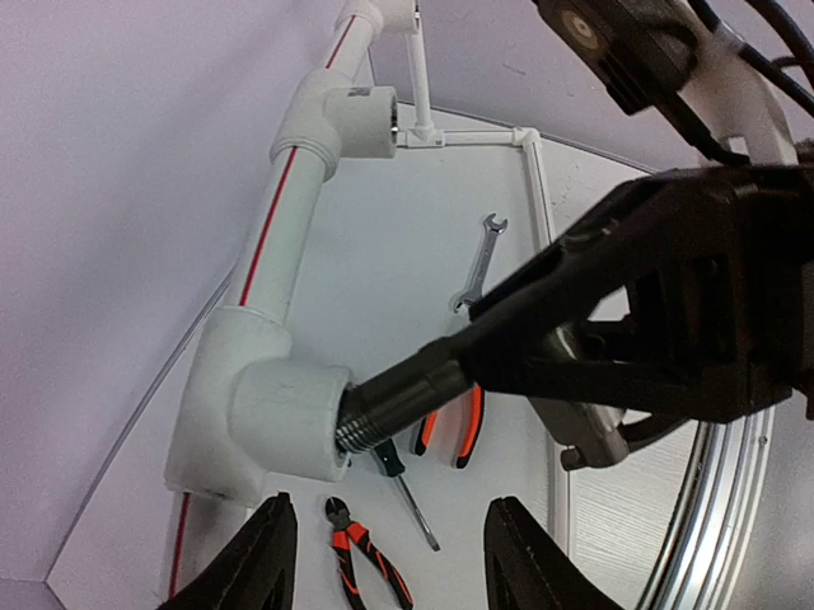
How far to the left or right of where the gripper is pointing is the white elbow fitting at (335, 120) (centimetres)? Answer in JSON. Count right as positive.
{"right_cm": -3.0}
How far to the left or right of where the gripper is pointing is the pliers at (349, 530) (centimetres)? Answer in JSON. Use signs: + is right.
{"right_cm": -5.3}
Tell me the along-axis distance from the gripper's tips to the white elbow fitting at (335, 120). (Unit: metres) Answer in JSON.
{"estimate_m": 0.156}
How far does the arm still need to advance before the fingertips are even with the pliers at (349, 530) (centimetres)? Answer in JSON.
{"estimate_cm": 22.5}
